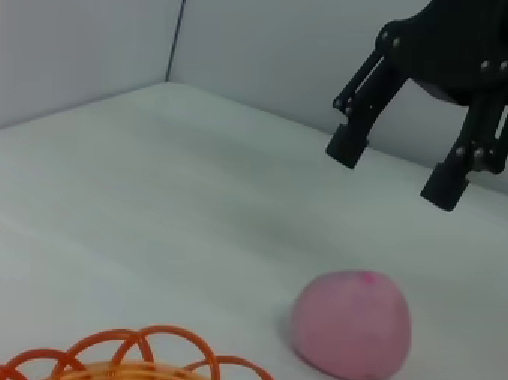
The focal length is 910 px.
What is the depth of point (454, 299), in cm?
60.4
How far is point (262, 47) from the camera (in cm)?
90.1
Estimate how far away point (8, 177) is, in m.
0.62
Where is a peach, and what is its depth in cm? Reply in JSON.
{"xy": [349, 325], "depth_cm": 46.2}
